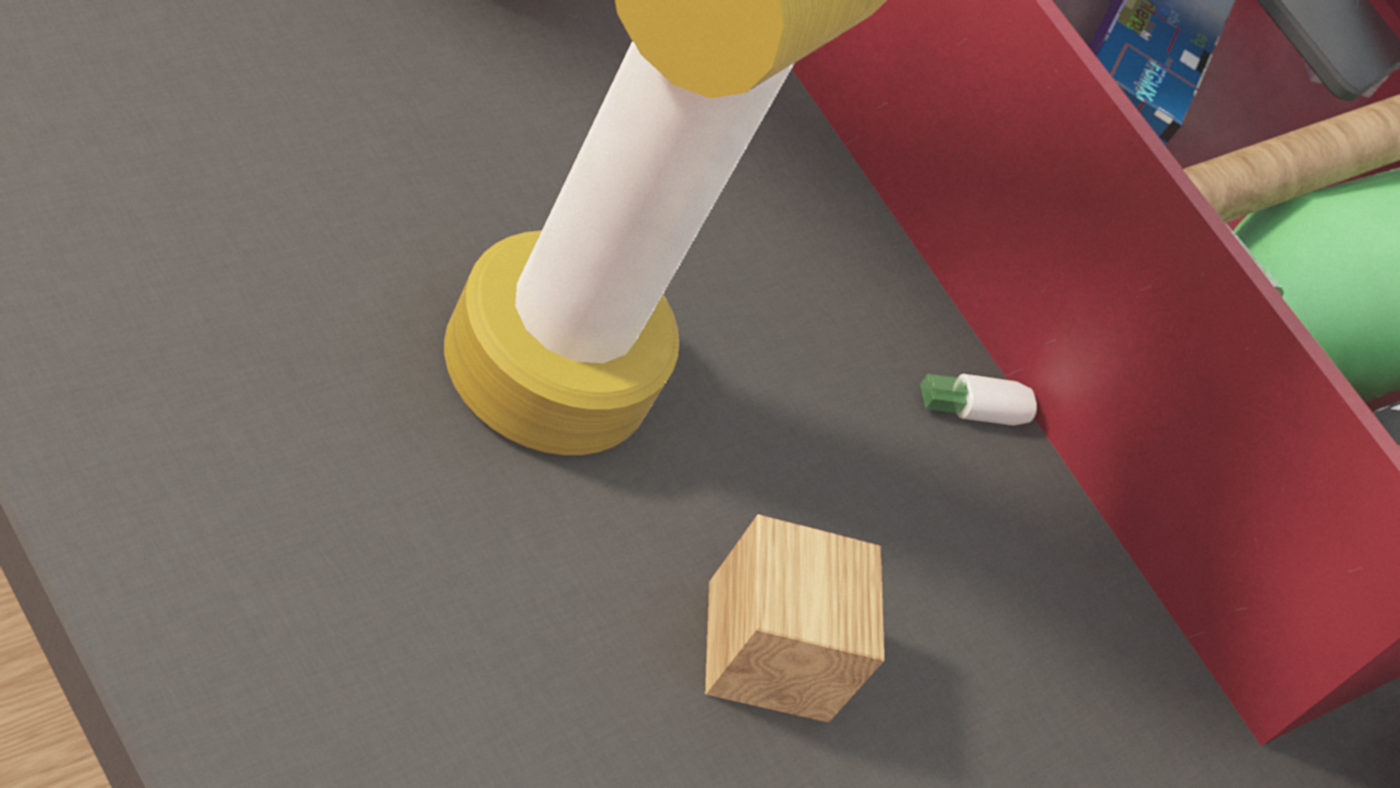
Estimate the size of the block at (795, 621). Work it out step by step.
Physical size ≈ 5.9 cm
Edge pixels: (776, 709), (817, 530)
Size in the image = √((817 - 776)² + (709 - 530)²) = 184 px
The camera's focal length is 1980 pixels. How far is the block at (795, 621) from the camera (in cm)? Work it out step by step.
Depth = focal length · physical size / size in the image = 1980 · 5.9 / 184 = 63.5 cm
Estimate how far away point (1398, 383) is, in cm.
78.4
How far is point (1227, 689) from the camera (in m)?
0.71
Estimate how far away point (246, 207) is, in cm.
68.1
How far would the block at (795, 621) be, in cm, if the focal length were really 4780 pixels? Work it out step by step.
Depth = focal length · physical size / size in the image = 4780 · 5.9 / 184 = 153.3 cm
